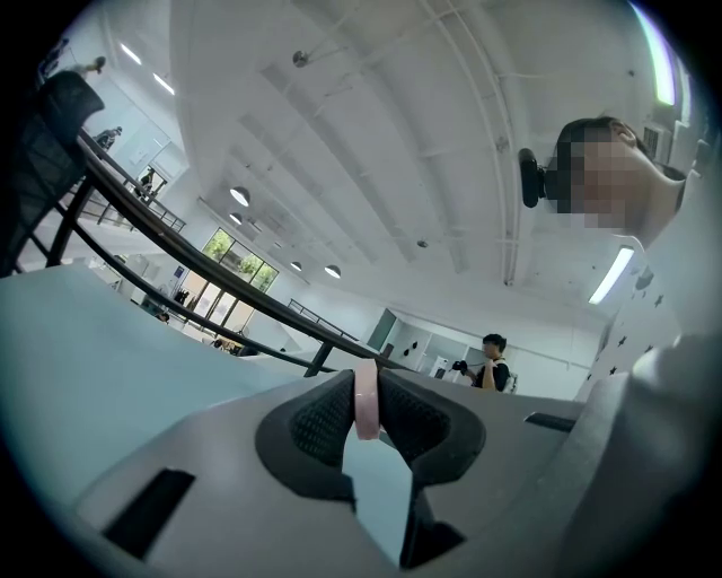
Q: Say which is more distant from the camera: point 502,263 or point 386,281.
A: Point 386,281.
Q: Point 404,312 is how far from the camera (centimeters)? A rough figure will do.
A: 453 cm.
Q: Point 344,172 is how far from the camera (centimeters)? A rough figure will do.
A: 313 cm.
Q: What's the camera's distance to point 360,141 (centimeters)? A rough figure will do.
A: 239 cm.
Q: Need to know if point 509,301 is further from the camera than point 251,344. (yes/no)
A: Yes.
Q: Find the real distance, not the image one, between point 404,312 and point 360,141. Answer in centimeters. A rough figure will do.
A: 398 cm.
